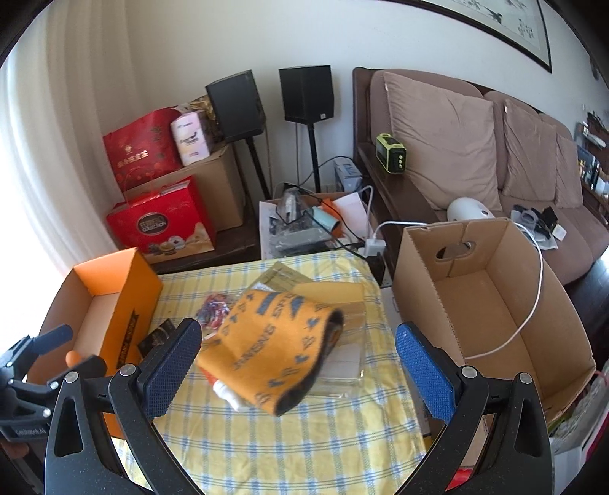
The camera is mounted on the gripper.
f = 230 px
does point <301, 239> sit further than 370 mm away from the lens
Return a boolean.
true
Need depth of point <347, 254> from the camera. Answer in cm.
Looks like 38.7 cm.
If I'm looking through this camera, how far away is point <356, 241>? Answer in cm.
Point <356, 241> sits about 72.3 cm away.
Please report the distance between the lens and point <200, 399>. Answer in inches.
Depth: 9.2 in.
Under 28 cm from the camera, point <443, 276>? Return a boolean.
false
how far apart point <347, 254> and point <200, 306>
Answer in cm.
About 25.6 cm apart.
